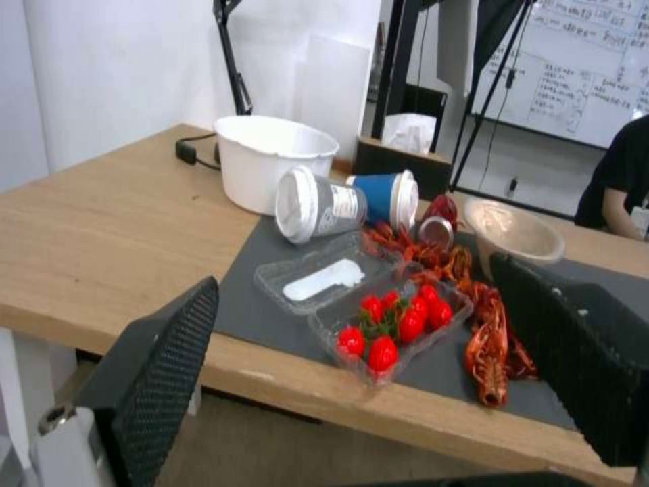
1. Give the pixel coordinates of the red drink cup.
Not found
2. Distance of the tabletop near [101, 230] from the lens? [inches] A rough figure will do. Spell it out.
Seventeen inches
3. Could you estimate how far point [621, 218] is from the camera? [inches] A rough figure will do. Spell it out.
Sixty-six inches
